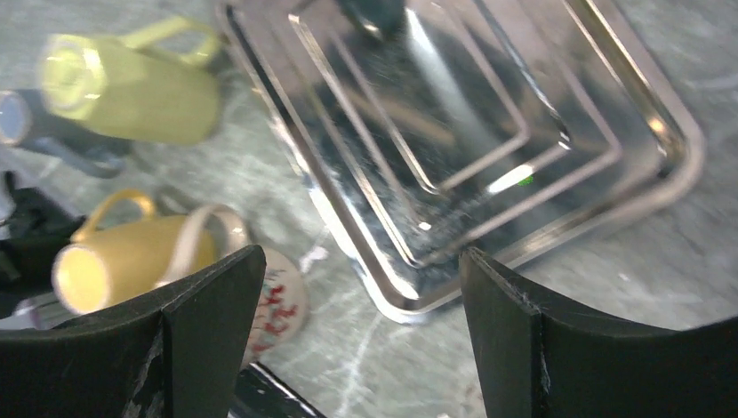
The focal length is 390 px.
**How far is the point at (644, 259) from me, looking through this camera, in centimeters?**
Roughly 26.7 centimeters from the viewpoint.

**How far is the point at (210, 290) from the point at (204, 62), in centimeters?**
30.9 centimeters or so.

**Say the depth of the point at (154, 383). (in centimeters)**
The camera is 7.8 centimeters from the point at (154, 383).

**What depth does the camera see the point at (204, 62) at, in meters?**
Roughly 0.349 meters.

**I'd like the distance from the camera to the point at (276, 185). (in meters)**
0.353 meters from the camera.

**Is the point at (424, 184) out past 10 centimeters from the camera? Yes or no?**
Yes.

